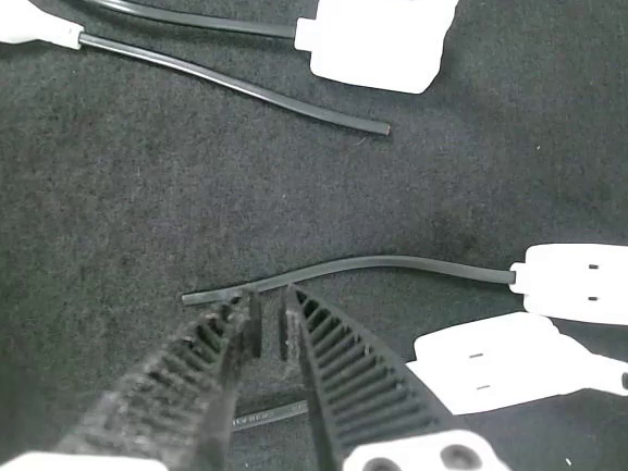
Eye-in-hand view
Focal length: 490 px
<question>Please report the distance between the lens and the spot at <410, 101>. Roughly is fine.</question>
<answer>20 cm</answer>
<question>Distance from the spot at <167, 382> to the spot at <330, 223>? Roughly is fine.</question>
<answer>12 cm</answer>
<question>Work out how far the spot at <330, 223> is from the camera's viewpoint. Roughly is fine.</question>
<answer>20 cm</answer>
